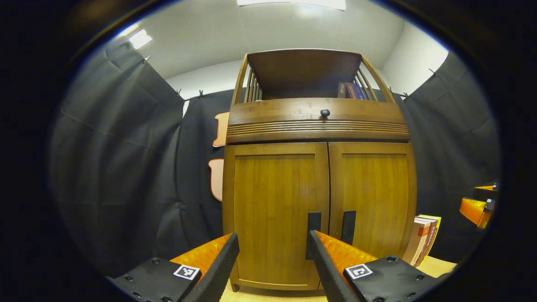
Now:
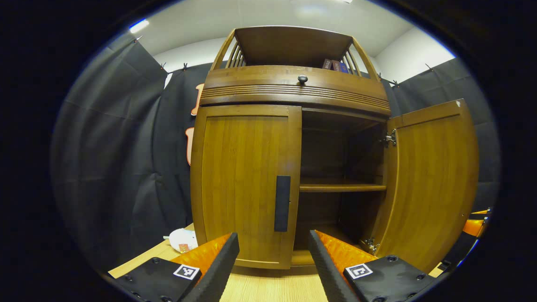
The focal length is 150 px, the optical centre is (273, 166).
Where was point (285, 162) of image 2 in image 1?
[315, 198]
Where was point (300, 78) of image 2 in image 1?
[322, 112]
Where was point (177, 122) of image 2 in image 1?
[199, 152]
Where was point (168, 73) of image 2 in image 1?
[185, 100]
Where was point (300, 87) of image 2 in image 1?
[323, 122]
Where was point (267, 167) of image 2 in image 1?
[298, 204]
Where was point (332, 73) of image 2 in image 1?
[351, 102]
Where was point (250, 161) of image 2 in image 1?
[282, 199]
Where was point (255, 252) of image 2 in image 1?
[285, 277]
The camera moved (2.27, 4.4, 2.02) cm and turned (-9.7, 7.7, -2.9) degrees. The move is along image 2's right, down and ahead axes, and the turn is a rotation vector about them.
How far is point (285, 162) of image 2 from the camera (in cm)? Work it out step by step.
Same point in image 1: (315, 198)
Lens distortion: too large to triangulate
Estimated depth ≈ 35.6 cm
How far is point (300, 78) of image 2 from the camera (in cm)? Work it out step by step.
Same point in image 1: (322, 112)
Lens distortion: too large to triangulate
Estimated depth ≈ 32.8 cm
